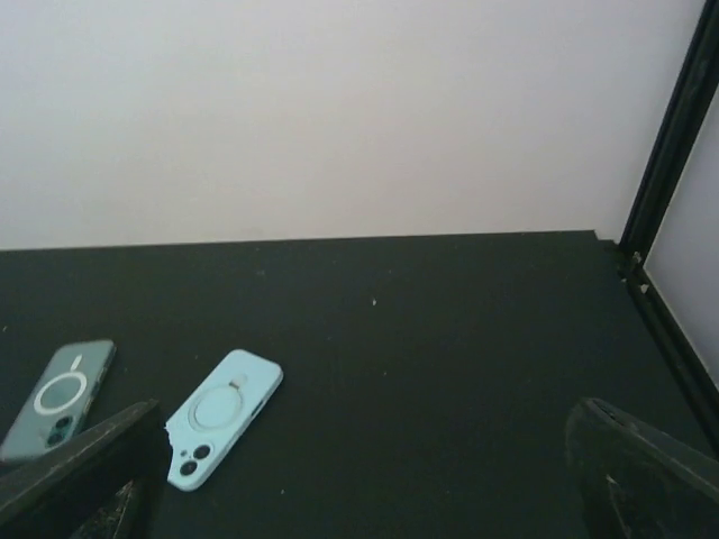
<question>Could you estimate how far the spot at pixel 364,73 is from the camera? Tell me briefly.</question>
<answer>The distance between the lens and the spot at pixel 364,73 is 52.1 centimeters.</answer>
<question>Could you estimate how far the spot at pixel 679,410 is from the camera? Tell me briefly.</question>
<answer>The distance between the lens and the spot at pixel 679,410 is 41.0 centimeters.</answer>
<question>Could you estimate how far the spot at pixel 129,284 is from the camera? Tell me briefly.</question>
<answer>The distance between the lens and the spot at pixel 129,284 is 65.1 centimeters.</answer>
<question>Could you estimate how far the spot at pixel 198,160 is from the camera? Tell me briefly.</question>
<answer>The distance between the lens and the spot at pixel 198,160 is 61.8 centimeters.</answer>
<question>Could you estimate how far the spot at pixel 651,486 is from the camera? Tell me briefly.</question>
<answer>The distance between the lens and the spot at pixel 651,486 is 6.8 centimeters.</answer>
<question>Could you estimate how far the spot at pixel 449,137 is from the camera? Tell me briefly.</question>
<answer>The distance between the lens and the spot at pixel 449,137 is 56.4 centimeters.</answer>
